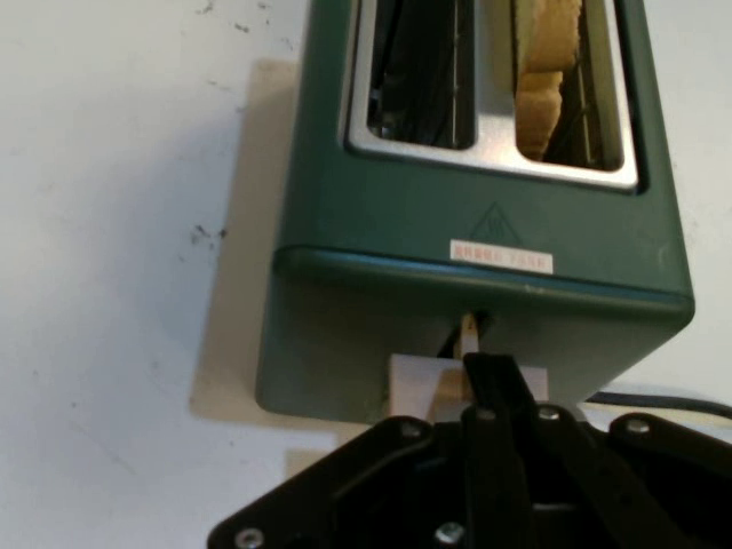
<question>Which has the lower depth value, the point at (629, 82) or the point at (16, 337)?
(A) the point at (629, 82) (B) the point at (16, 337)</question>
<answer>(A) the point at (629, 82)</answer>
<question>Which has the lower depth value, the point at (468, 127) or the point at (77, 460)?
(A) the point at (77, 460) (B) the point at (468, 127)</question>
<answer>(B) the point at (468, 127)</answer>
<question>Which has the lower depth value, the point at (185, 337) or the point at (220, 52)?
(A) the point at (185, 337) (B) the point at (220, 52)</question>
<answer>(A) the point at (185, 337)</answer>
<question>What's the as-the-crow-flies distance from the point at (185, 337) to the point at (220, 52)?
(A) 18.9 centimeters (B) 13.2 centimeters (C) 27.3 centimeters</question>
<answer>(A) 18.9 centimeters</answer>
<question>So how far away from us is the point at (87, 455) in this picture?
(A) 14.9 centimeters (B) 7.3 centimeters (C) 30.4 centimeters</question>
<answer>(C) 30.4 centimeters</answer>
